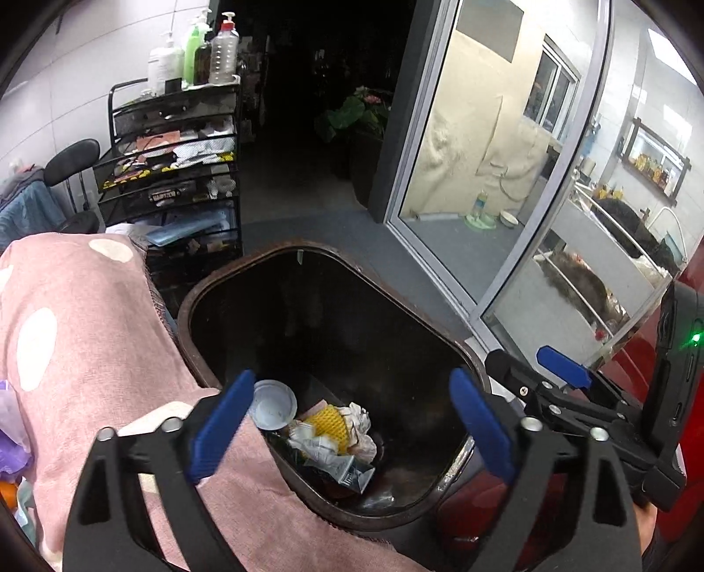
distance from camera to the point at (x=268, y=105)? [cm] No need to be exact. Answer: Approx. 263 cm.
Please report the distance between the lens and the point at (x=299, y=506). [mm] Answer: Approx. 134 mm.
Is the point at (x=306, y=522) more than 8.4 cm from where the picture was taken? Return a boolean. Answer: True
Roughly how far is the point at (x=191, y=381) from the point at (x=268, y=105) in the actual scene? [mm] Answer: Approx. 3560 mm.
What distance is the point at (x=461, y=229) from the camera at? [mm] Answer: Approx. 1715 mm.
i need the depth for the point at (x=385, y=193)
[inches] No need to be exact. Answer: Approx. 60 in.
